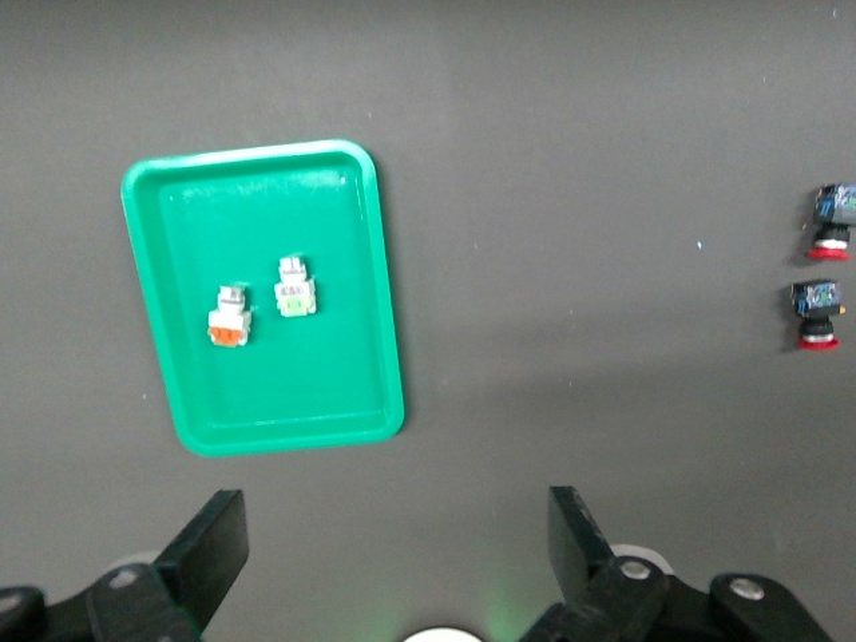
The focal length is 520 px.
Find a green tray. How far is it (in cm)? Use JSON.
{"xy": [313, 381], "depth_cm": 60.7}
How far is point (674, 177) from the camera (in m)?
0.553
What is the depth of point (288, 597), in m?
0.681
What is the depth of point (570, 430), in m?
0.623
